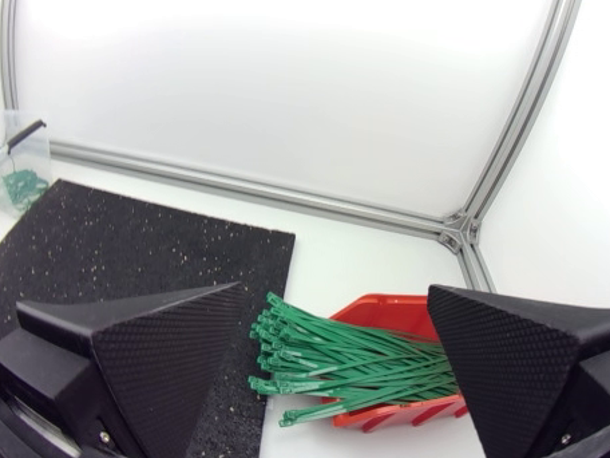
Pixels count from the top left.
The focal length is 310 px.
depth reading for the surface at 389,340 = 36.5 cm.
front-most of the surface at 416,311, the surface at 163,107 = The surface at 416,311.
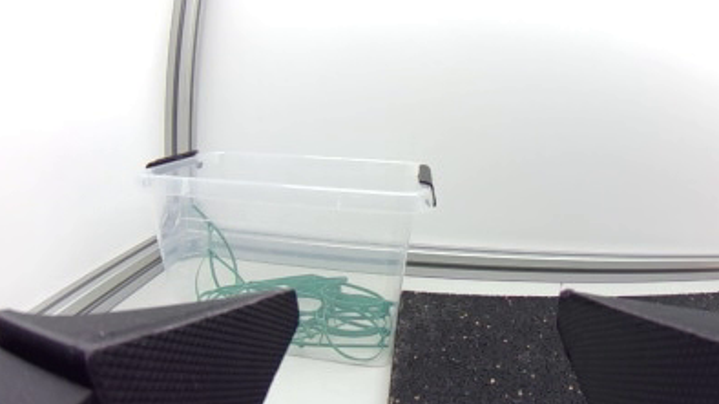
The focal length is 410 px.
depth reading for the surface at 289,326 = 10.4 cm.
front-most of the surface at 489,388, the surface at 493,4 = The surface at 489,388.
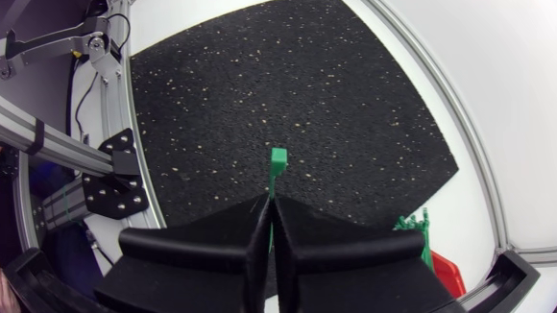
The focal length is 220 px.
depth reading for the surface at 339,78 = 41.3 cm.
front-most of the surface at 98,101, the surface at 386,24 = The surface at 98,101.
